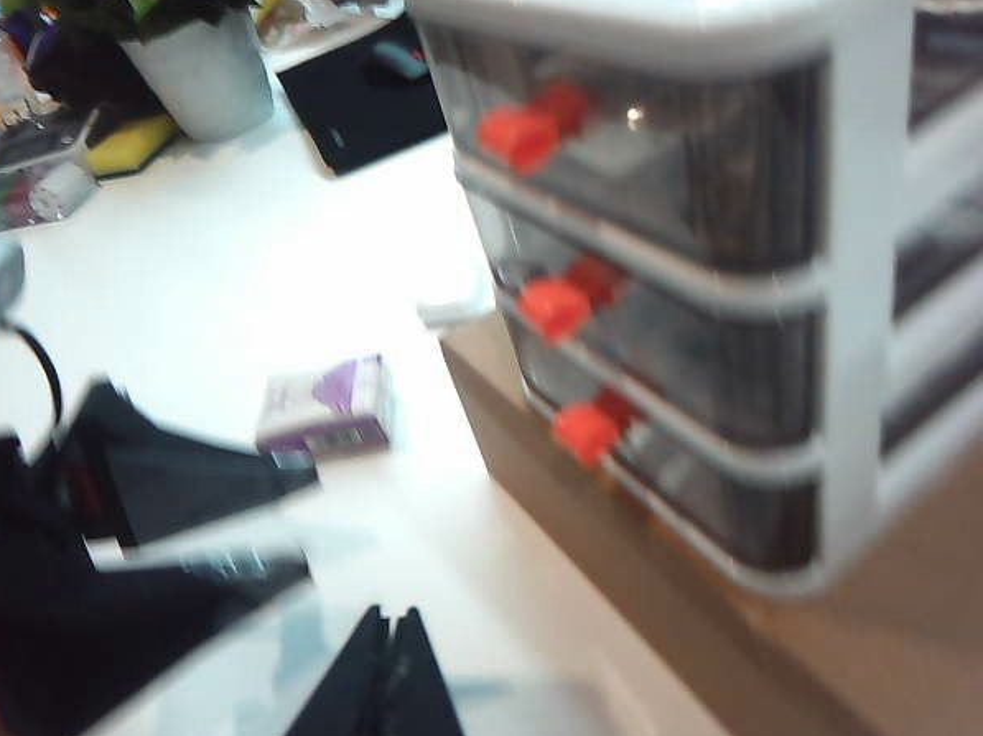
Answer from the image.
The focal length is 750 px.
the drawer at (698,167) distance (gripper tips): 104 mm
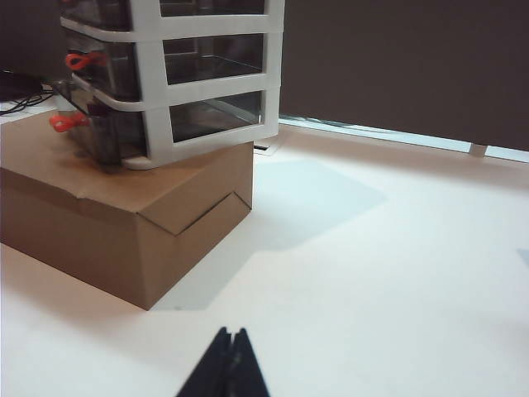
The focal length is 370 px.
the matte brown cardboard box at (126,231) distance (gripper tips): 198 mm
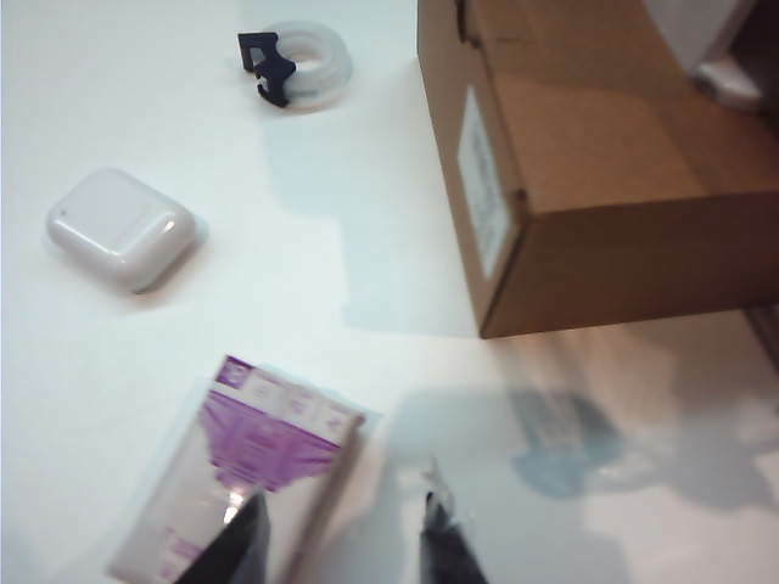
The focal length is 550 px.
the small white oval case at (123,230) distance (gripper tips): 181 mm
